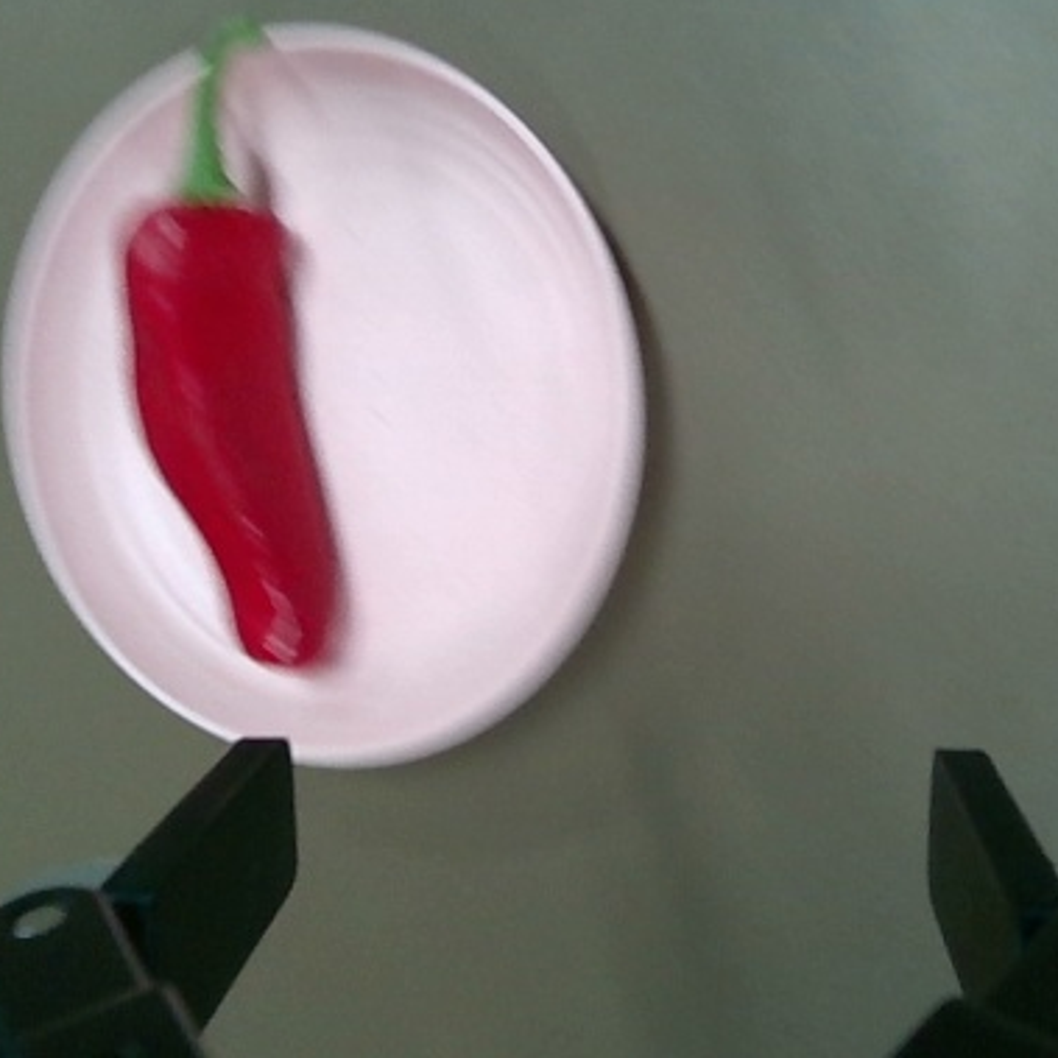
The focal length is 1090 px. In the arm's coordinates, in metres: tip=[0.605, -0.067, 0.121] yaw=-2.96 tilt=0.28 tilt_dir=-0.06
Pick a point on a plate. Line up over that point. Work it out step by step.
Plate: pixel (481, 414)
Going straight down, the gripper lands at: (771, 622)
Gap right in the picture: about -0.079 m
Gap up in the picture: about 0.056 m
Picture right, in the arm's axes = (cos(yaw), sin(yaw)) = (cos(-2.96), sin(-2.96)) = (-0.984, -0.181)
Picture up, in the arm's axes = (-sin(yaw), cos(yaw)) = (0.181, -0.984)
Move = gap right * picture right + gap up * picture up = -0.079 * (-0.984, -0.181) + 0.056 * (0.181, -0.984) = (0.088, -0.041) m
New position = tip + move = (0.605, -0.067) + (0.088, -0.041) = (0.693, -0.108) m
Length of the move = sqrt(0.088^2 + (-0.041)^2) = 0.097 m
Lined up before the move (within 0.02 m)? 0.097 >= 0.02, so no
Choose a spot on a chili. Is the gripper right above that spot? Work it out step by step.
Chili: pixel (230, 431)
Going straight down, the gripper lands at: (771, 622)
Gap right in the picture: about -0.140 m
Gap up in the picture: about 0.053 m
Picture right, in the arm's axes = (cos(yaw), sin(yaw)) = (cos(-2.96), sin(-2.96)) = (-0.984, -0.181)
Picture up, in the arm's axes = (-sin(yaw), cos(yaw)) = (0.181, -0.984)
Move = gap right * picture right + gap up * picture up = -0.140 * (-0.984, -0.181) + 0.053 * (0.181, -0.984) = (0.147, -0.027) m
New position = tip + move = (0.605, -0.067) + (0.147, -0.027) = (0.752, -0.094) m
Length of the move = sqrt(0.147^2 + (-0.027)^2) = 0.149 m
Lined up (within 0.02 m)? 0.149 >= 0.02, so no
